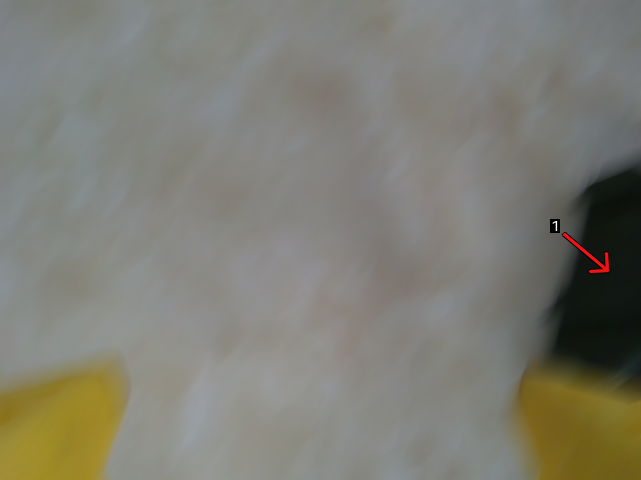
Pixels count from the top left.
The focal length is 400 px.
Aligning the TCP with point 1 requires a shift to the right.
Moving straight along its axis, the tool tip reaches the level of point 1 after 136 mm.
